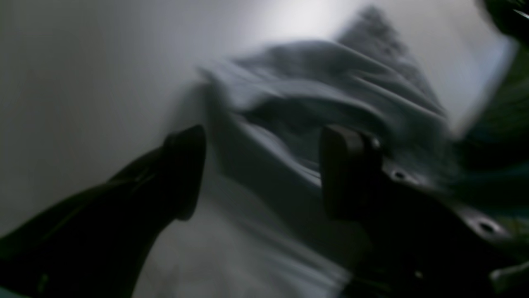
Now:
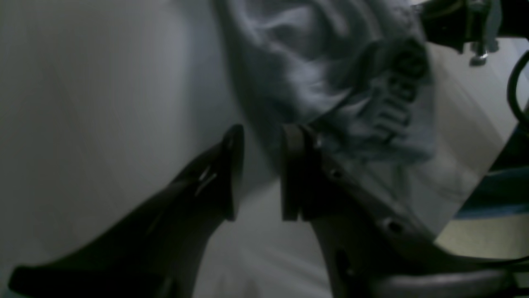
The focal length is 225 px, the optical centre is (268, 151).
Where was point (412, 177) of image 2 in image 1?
hidden
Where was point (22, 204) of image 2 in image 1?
out of view
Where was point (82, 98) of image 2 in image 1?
[44, 45]
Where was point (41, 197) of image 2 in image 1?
out of view
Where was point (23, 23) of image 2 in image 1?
out of view
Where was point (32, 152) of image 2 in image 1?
out of view
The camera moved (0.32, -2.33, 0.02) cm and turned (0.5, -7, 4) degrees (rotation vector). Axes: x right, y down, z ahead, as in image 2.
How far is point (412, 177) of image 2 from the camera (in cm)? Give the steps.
Same point in image 1: hidden, so can't triangulate
Depth by eye ≈ 25.9 cm
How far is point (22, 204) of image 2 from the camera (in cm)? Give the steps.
Same point in image 1: out of view, so can't triangulate
Depth by eye ≈ 16.1 cm
